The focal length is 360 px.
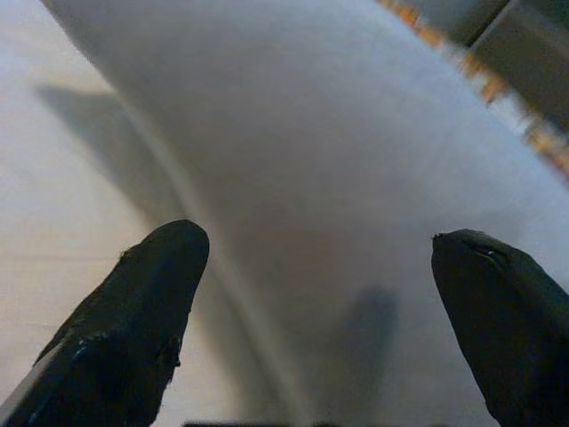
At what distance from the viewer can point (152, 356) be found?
6.9 centimetres

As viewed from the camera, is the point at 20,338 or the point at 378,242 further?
the point at 20,338

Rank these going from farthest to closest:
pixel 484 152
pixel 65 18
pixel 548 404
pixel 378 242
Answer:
1. pixel 65 18
2. pixel 484 152
3. pixel 378 242
4. pixel 548 404

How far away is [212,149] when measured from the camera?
0.526 feet

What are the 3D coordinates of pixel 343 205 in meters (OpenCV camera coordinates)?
(0.020, -0.003, 0.133)

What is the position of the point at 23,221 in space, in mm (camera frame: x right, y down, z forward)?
(-156, 5, 214)

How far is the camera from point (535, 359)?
0.065 meters

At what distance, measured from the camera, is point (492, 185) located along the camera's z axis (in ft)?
0.492

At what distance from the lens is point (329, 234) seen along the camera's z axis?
5.08 inches

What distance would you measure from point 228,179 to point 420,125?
86 millimetres

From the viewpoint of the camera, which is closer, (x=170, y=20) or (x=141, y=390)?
(x=141, y=390)

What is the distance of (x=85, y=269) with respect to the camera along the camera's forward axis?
0.700ft

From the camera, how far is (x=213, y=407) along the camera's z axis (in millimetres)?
205

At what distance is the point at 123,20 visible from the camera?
193mm

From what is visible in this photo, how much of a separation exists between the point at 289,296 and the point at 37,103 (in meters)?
0.262

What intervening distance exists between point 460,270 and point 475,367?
22 millimetres

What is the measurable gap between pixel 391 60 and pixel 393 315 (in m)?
0.132

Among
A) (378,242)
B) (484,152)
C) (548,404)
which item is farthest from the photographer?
(484,152)

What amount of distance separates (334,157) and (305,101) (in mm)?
33

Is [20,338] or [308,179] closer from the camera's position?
[308,179]

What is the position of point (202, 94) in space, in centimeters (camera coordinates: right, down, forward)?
(-4.0, -5.6, 17.1)

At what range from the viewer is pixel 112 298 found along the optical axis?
0.066 m

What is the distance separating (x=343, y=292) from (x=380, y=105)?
8.8cm
